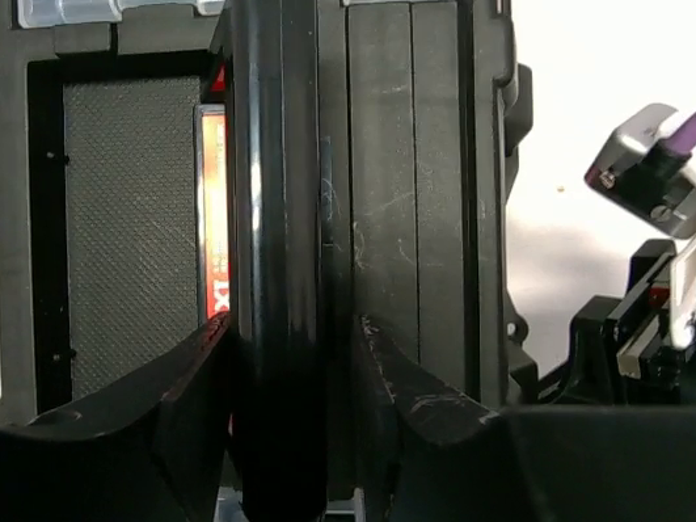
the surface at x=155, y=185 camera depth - 6.8 inches.
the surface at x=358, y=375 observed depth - 4.6 inches.
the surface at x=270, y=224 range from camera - 4.6 inches.
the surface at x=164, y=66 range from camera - 6.6 inches.
